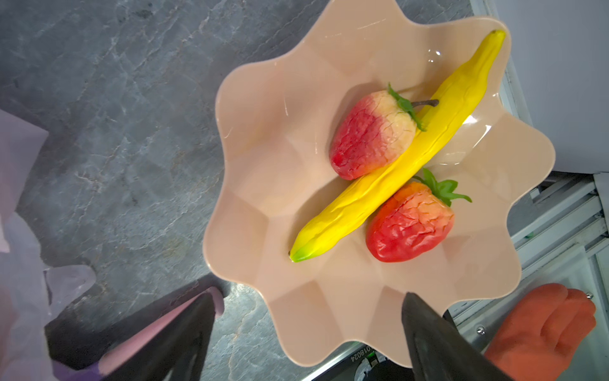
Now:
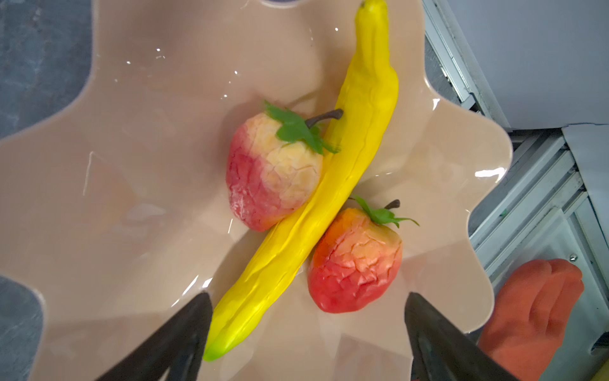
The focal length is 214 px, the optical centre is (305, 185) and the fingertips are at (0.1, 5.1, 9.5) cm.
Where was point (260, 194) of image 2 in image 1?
[375, 141]
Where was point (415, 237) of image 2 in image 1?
[463, 216]
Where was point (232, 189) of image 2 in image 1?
[343, 140]
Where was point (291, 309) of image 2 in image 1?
[349, 253]
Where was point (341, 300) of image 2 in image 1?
[399, 246]
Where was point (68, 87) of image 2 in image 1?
[248, 47]
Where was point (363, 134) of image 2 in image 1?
[448, 120]
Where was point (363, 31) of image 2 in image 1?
[486, 47]
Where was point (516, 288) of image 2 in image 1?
[532, 303]
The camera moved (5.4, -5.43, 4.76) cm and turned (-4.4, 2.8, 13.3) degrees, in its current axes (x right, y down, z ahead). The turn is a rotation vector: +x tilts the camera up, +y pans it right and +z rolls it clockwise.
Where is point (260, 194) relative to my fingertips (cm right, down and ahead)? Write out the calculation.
In image 1: (375, 141)
Lens distortion: small
With the camera's turn undone = (375, 141) rotated by (4.4, -2.8, -13.3) degrees = (351, 110)
Shift in x = 351 - 260 = 91 px
Pixels from centre = 351 - 305 = 46 px
Depth = (focal length × move right - pixels from centre × move ahead) / shift = (214 × 5.4 - 46 × 4.76) / 91 = (1155.6 - 218.96) / 91 = 936.64 / 91 = 10.3 cm
Right of the camera = (x - centre x) × depth / focal length = (260 - 305) × 10.3 / 214 = -2.2 cm
Down from the camera = (y - centre y) × depth / focal length = (194 - 185) × 10.3 / 214 = 0.4 cm
From the fingertips = (right, down, depth) - fingertips = (-2.2, 0.4, 10.3) - (0.1, 5.1, 9.5) = (-2.3, -4.7, 0.8) cm
Between the fingers? no
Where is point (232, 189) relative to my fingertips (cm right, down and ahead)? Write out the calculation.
In image 1: (343, 140)
Lens distortion: small
With the camera's turn undone = (343, 140) rotated by (4.4, -2.8, -13.3) degrees = (320, 117)
Shift in x = 320 - 232 = 88 px
Pixels from centre = 320 - 305 = 15 px
Depth = (focal length × move right - pixels from centre × move ahead) / shift = (214 × 5.4 - 15 × 4.76) / 88 = (1155.6 - 71.4) / 88 = 1084.2 / 88 = 12.3 cm
Right of the camera = (x - centre x) × depth / focal length = (232 - 305) × 12.3 / 214 = -4.2 cm
Down from the camera = (y - centre y) × depth / focal length = (189 - 185) × 12.3 / 214 = 0.2 cm
From the fingertips = (right, down, depth) - fingertips = (-4.2, 0.2, 12.3) - (0.1, 5.1, 9.5) = (-4.3, -4.9, 2.8) cm
Between the fingers? no
